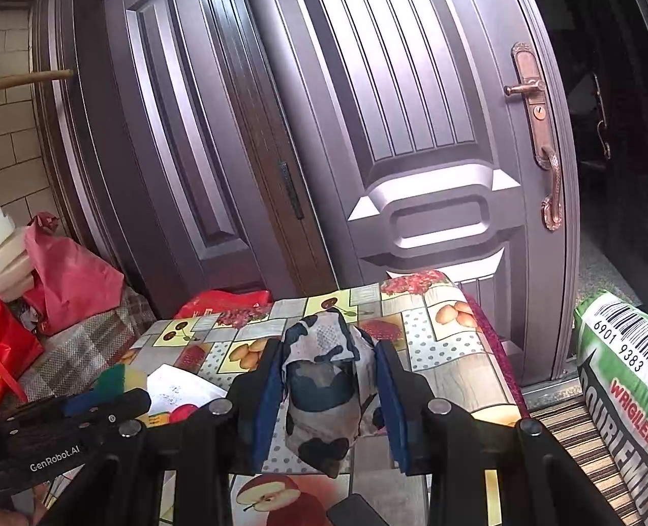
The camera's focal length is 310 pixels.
- Now determine: the point at (167,262) or the cow-print cloth at (326,389), which is farther from the camera?
- The point at (167,262).
- Where along the depth axis is the point at (429,18), counting from the camera? Round it.
- 62 centimetres.
- which one closer to camera, the point at (285,360) or the point at (427,110)?
- The point at (285,360).
- I'm trying to tell which is farther from the camera, the point at (119,284) or the point at (204,198).
- The point at (204,198).
- From where this photo was taken, how far away is the point at (321,387)? Round it.
- 11 centimetres.
